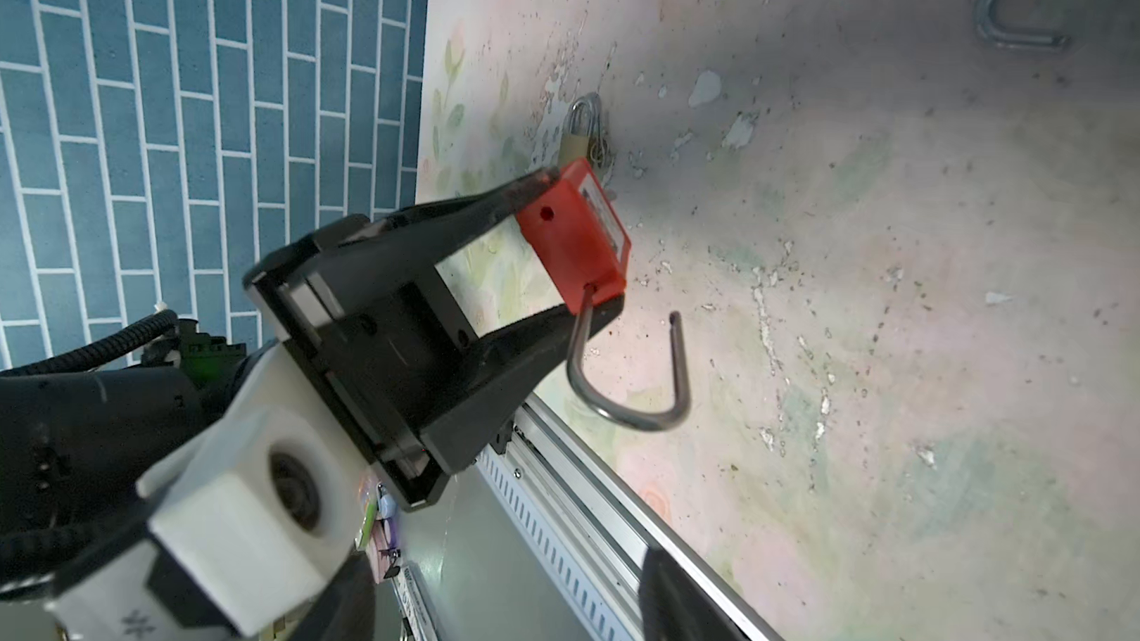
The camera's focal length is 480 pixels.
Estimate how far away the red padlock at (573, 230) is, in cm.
14.3
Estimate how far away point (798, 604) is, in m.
0.239
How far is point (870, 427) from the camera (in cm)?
20.8
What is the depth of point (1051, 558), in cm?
16.2
